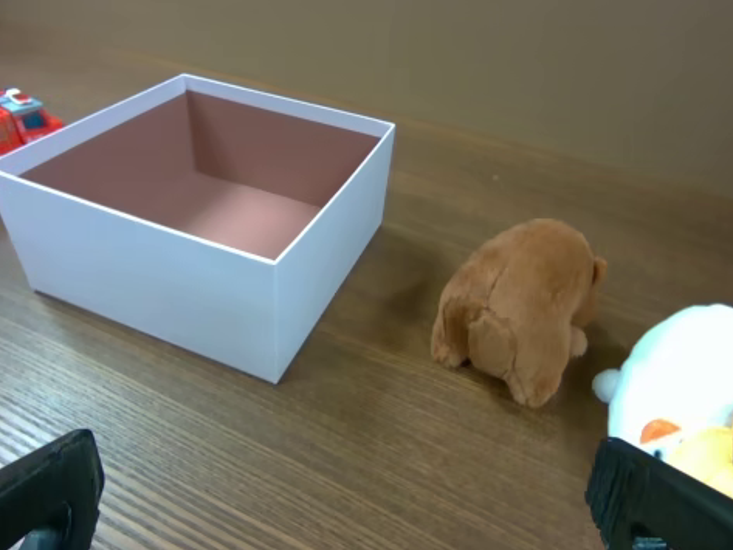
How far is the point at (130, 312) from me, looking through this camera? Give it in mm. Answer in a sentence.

The point at (130, 312) lies at roughly 304 mm from the camera.

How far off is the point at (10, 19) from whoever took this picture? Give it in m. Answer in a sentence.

The point at (10, 19) appears at a camera distance of 0.784 m.

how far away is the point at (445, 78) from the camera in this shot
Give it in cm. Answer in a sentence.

Looking through the camera, the point at (445, 78) is about 58.6 cm away.

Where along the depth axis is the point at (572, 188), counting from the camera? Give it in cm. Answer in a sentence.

The range from the camera to the point at (572, 188) is 52.0 cm.

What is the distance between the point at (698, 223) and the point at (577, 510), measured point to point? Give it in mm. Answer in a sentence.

The point at (698, 223) and the point at (577, 510) are 363 mm apart.

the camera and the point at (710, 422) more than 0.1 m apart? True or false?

True

